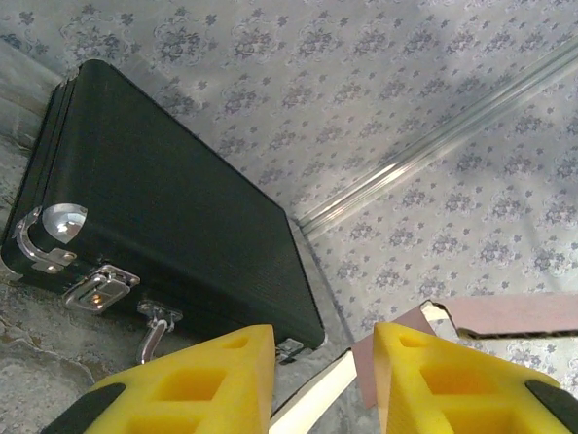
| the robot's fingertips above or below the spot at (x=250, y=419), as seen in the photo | above |
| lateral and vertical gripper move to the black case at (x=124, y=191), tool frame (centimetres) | left by 13.0 and down by 3.1 |
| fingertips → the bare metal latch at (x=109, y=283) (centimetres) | 18.4 |
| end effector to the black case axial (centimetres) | 16.0 |
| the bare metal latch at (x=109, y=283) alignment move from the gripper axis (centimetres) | left by 12.6 and down by 7.1 |
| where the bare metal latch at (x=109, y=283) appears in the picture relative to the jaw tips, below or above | above |
